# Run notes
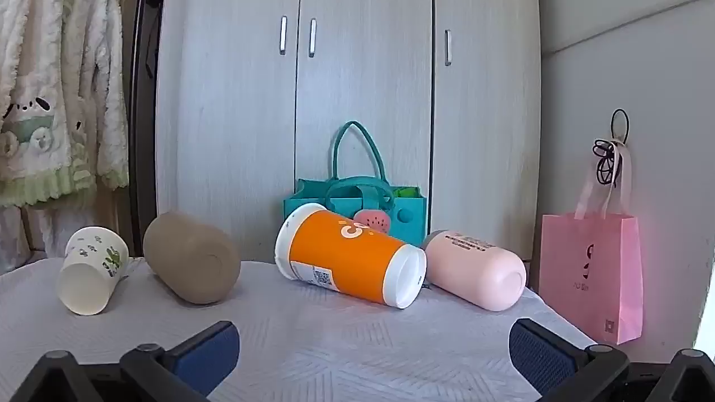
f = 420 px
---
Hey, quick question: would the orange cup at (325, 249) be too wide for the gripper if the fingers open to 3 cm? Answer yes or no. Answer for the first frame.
yes
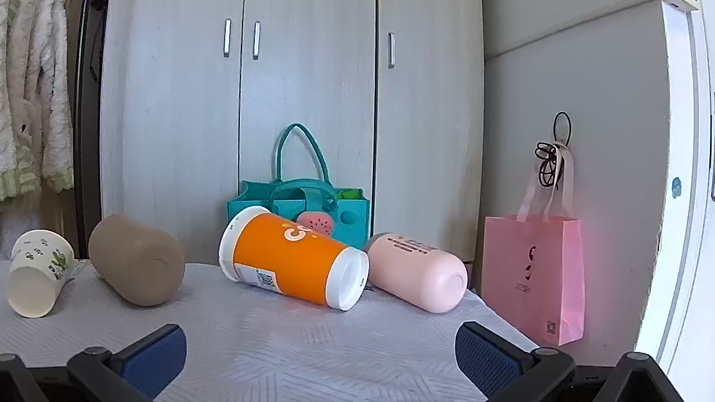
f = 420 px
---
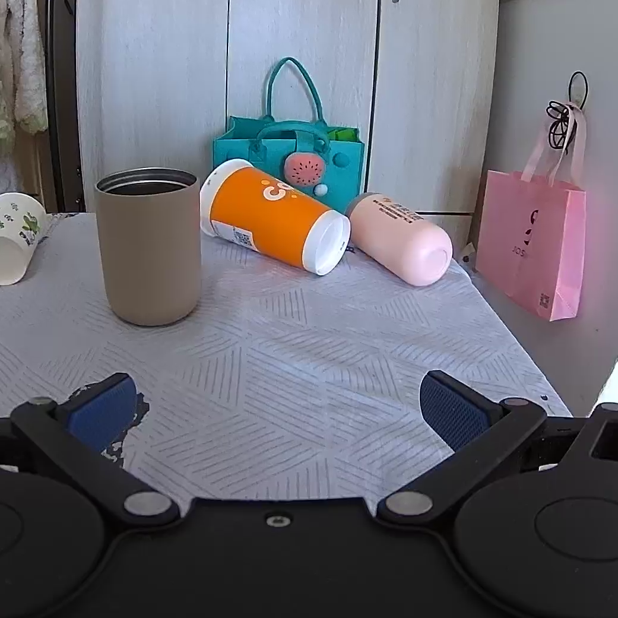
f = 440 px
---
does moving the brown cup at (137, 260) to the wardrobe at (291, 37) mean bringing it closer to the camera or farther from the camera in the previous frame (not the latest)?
farther
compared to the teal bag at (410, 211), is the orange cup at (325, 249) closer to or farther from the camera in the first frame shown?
closer
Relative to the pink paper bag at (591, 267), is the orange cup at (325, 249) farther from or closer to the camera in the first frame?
closer
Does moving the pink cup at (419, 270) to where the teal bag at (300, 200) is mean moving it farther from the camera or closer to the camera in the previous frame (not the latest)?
farther
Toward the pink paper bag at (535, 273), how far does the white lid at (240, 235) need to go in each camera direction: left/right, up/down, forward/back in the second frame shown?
right by 54.4 cm / down by 8.5 cm / forward by 39.6 cm
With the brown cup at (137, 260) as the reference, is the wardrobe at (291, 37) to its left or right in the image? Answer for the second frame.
right
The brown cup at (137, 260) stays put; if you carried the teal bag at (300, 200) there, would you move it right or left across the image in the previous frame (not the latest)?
left
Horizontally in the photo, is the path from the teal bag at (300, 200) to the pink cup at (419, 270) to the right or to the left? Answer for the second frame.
right
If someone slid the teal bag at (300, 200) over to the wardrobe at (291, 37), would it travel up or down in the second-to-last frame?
up
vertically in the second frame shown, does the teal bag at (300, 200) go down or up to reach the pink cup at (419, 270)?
down
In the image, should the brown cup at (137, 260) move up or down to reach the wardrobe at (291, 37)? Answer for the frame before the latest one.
up
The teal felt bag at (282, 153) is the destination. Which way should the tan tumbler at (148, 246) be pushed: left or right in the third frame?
right
